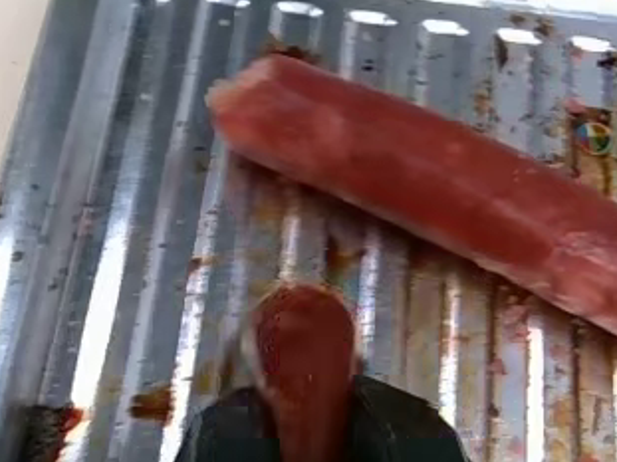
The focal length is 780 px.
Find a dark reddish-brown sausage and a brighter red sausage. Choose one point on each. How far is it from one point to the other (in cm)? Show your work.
Dark reddish-brown sausage: pixel (304, 351), depth: about 9.7 cm
Brighter red sausage: pixel (538, 240), depth: about 11.5 cm
Gap across the image: about 3.9 cm
Depth gap = 11.5 - 9.7 = 1.8 cm
Straight-line distance = sqrt(gap across the image^2 + depth gap^2) = sqrt(3.9^2 + 1.8^2) = 4.3 cm
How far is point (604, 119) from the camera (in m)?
0.138
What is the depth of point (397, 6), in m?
0.146
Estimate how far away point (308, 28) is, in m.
0.144
